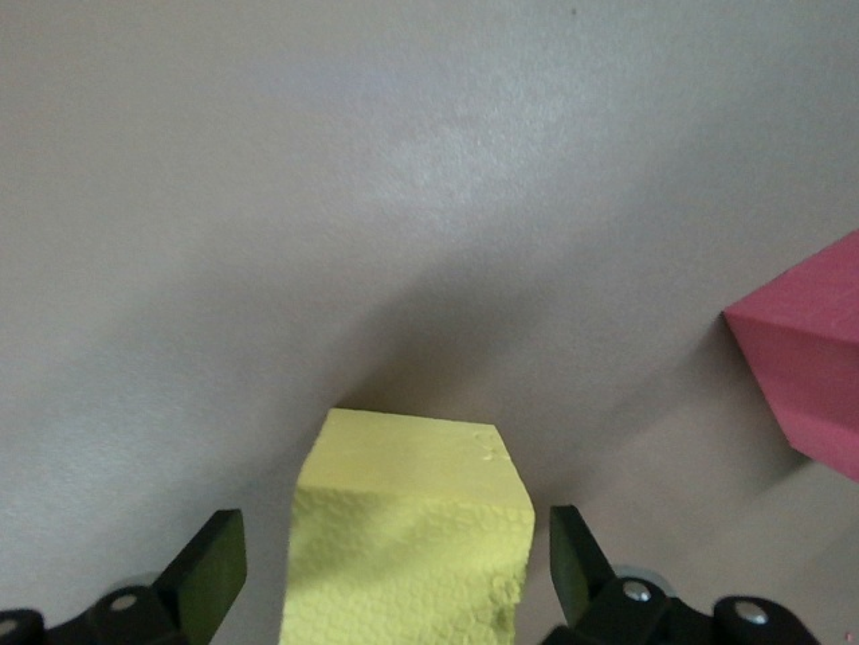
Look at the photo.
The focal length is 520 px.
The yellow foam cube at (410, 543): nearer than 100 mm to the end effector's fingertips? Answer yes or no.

Yes

